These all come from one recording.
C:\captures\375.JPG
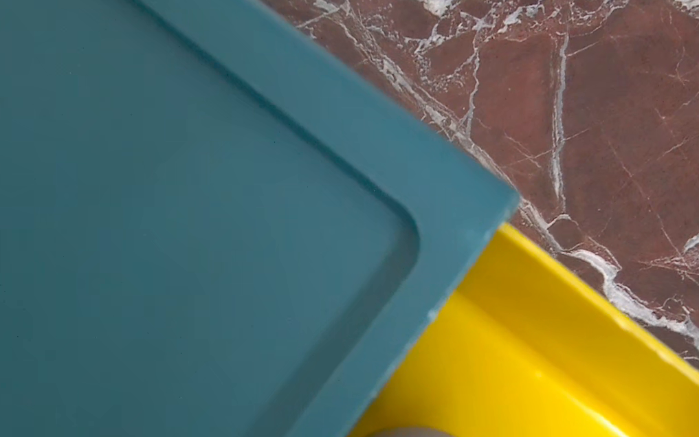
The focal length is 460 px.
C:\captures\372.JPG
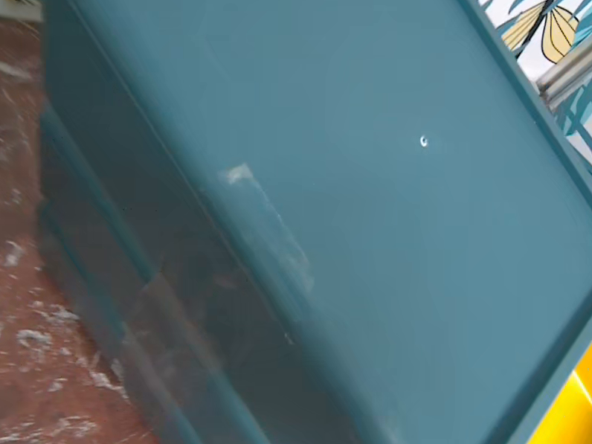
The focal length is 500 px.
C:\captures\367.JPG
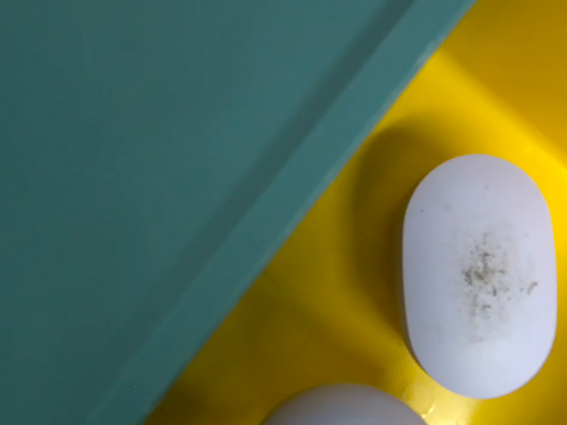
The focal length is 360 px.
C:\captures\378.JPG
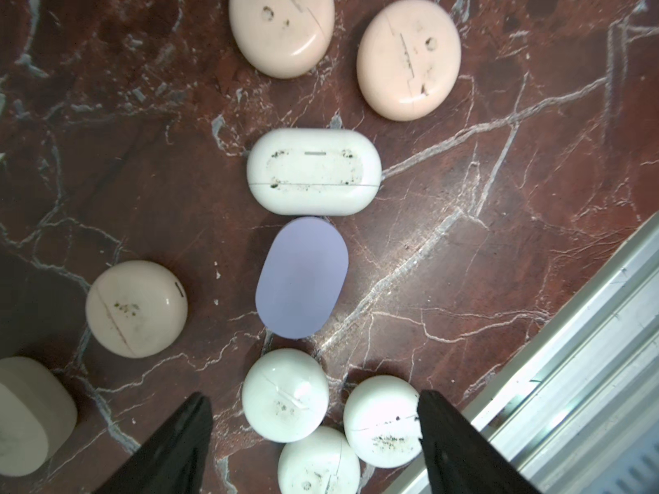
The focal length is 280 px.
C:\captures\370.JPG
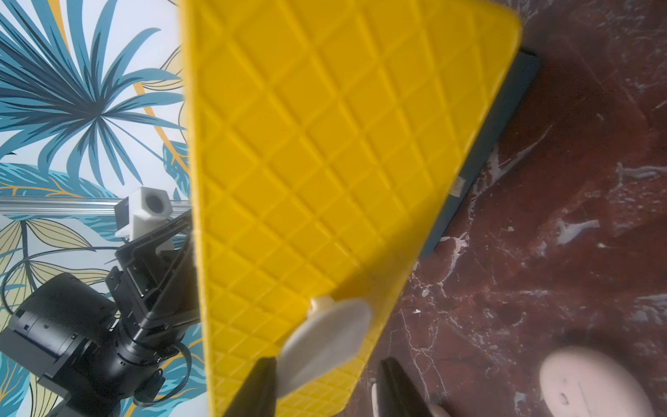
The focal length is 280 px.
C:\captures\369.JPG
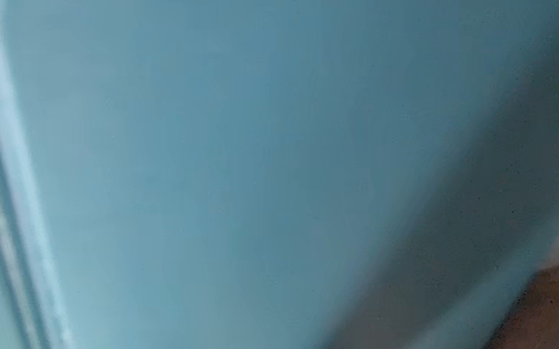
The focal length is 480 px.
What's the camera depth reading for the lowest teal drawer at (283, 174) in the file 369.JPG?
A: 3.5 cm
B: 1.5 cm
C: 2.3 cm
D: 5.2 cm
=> D
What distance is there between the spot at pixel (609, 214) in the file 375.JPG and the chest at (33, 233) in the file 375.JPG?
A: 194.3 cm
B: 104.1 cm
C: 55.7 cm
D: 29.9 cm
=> D
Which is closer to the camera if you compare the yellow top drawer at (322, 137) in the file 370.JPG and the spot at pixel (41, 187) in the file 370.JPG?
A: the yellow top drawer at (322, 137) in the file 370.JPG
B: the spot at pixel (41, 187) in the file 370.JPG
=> A
